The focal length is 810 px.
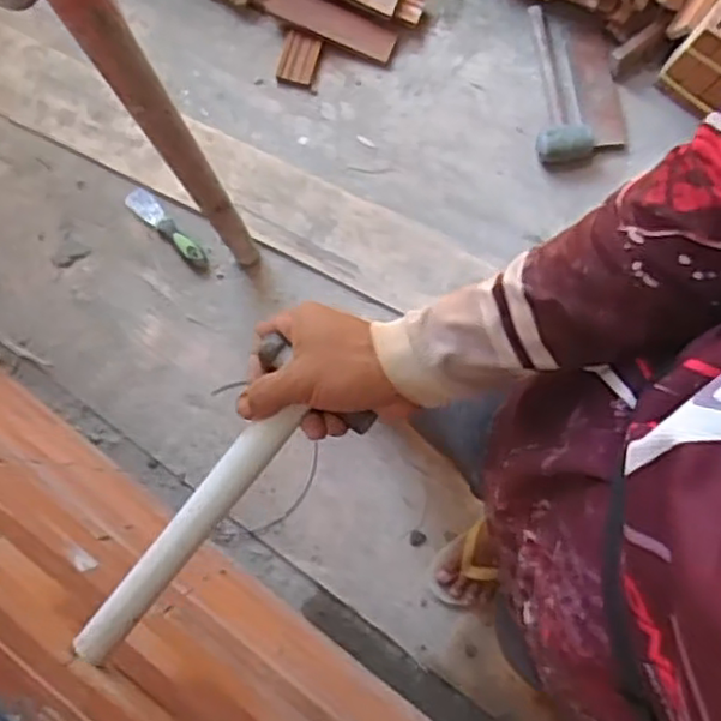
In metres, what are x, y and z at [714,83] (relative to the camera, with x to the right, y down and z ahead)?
(0.575, -0.455, 1.316)

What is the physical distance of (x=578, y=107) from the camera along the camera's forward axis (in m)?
1.434

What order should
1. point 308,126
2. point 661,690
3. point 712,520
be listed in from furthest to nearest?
1. point 308,126
2. point 661,690
3. point 712,520

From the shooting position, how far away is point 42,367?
1.327m

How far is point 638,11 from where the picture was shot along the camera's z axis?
137.9 centimetres

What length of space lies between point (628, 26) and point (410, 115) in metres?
0.406

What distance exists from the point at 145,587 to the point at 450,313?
269 millimetres

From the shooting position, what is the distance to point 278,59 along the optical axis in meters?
1.429

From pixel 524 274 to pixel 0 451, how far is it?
63.0cm

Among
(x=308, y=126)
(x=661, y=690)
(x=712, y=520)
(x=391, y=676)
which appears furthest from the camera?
(x=308, y=126)

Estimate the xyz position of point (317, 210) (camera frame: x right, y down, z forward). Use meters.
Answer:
(-0.076, -0.264, 1.389)

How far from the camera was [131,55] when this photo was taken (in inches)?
25.78

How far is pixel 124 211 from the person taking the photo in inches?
54.20

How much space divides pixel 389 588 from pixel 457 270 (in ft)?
1.734

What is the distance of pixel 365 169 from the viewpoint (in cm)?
140.1

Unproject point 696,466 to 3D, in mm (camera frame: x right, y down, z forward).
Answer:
(139, 43, 343)

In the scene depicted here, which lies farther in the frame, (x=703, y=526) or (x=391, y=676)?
(x=391, y=676)

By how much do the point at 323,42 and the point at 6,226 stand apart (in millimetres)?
639

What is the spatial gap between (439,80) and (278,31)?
30.4cm

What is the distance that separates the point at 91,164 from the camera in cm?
138.0

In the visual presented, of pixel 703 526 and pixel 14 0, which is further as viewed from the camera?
pixel 14 0

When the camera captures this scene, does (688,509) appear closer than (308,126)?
Yes

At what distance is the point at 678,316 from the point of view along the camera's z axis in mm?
434
